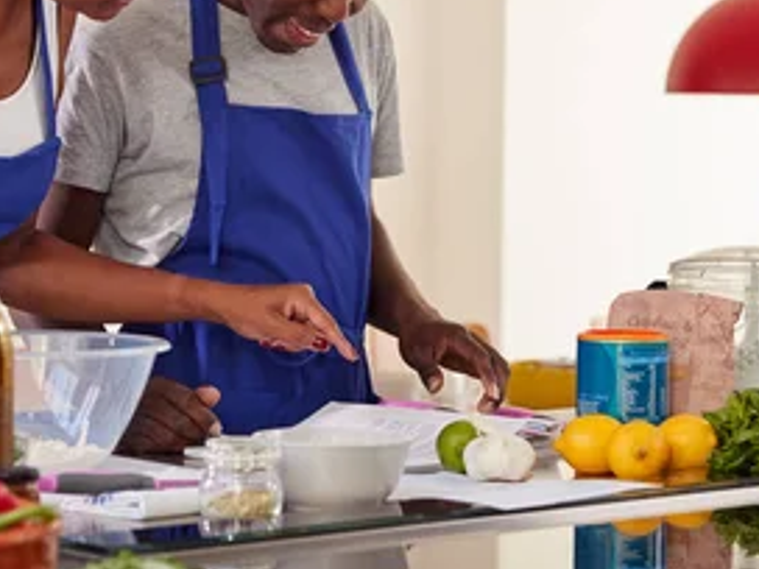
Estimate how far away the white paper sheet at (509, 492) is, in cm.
274.4
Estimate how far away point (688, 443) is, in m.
2.877
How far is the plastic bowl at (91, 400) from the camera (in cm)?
260.2
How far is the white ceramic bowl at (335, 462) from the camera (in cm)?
258.0
